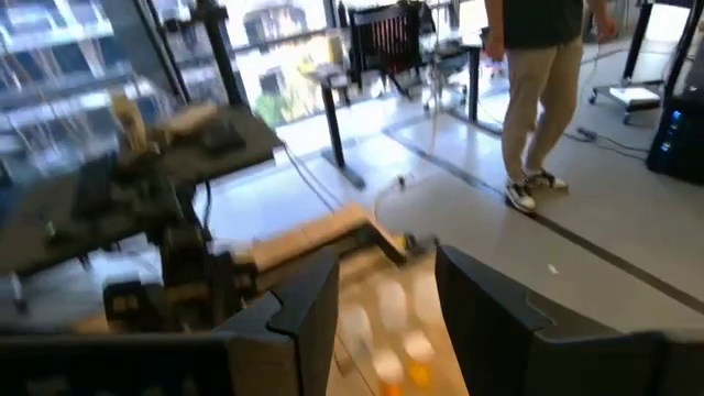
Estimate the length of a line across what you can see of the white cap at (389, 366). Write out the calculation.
Physical span ≈ 2.7 cm
Endpoints: (374, 366), (402, 366)
Apparent span = 402 - 374 = 28 px
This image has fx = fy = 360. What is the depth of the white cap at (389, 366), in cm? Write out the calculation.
Depth = focal length × physical span / apparent span = 360 × 2.7 / 28 = 34.7 cm
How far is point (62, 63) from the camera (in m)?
2.628
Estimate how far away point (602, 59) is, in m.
3.827
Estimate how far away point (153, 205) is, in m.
0.503
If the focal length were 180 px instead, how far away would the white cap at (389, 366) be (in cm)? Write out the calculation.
Depth = focal length × physical span / apparent span = 180 × 2.7 / 28 = 17.4 cm
